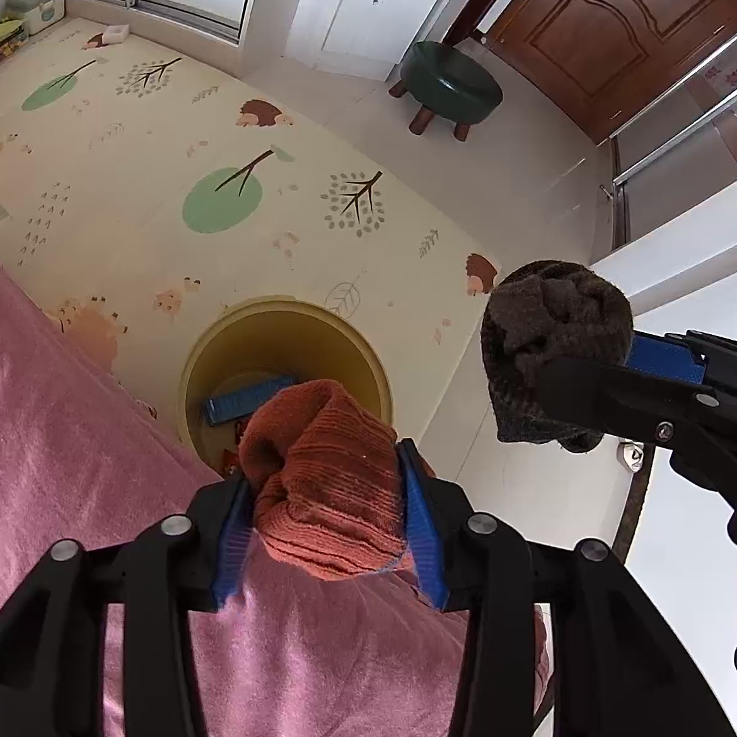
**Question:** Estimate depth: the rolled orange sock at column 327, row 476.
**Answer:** 9.0 cm

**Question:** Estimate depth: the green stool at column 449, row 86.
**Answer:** 89.6 cm

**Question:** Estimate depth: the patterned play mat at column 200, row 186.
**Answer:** 81.2 cm

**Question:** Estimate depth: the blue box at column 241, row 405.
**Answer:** 67.7 cm

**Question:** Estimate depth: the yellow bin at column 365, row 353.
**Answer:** 53.5 cm

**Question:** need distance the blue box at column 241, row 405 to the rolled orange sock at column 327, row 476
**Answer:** 61.0 cm

